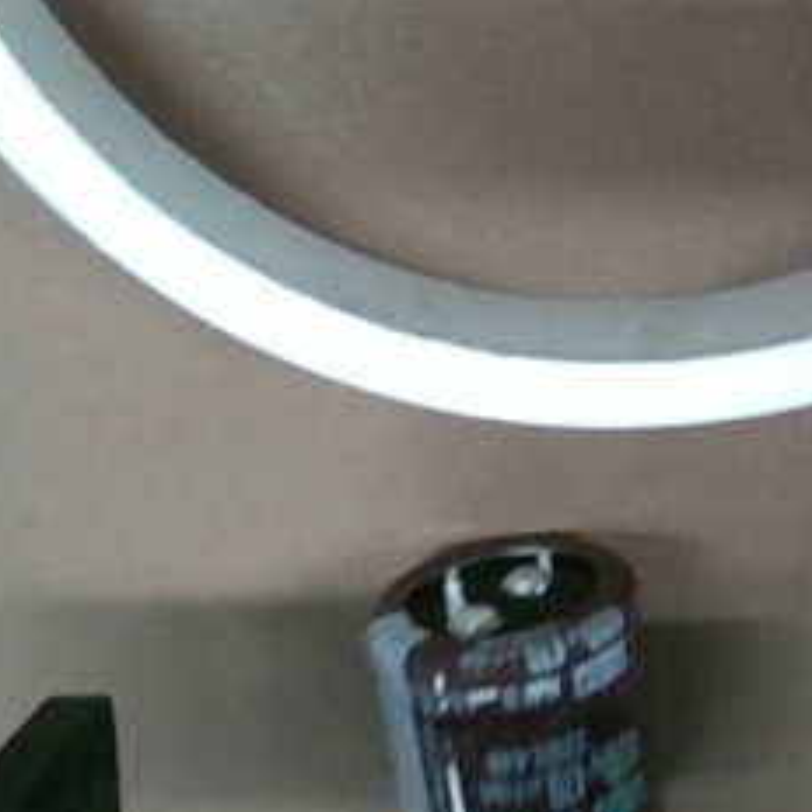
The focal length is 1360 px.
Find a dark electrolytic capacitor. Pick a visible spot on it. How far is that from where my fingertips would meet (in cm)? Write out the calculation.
Where the fingertips would meet: at (517, 776), depth ≈ 16.4 cm
Dark electrolytic capacitor: at (502, 649), depth ≈ 14.1 cm
Ahead = object depth - fingertip depth = 14.1 - 16.4 = -2.3 cm
Right of the fingertips ≈ 0.0 cm
Down from the fingertips ≈ -2.2 cm
Distance = sqrt(ahead^2 + right^2 + down^2) = sqrt((-2.3)^2 + 0.0^2 + (-2.2)^2) = 3.2 cm
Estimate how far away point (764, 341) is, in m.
0.14
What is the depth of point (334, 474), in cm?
16.3
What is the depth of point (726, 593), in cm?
16.6
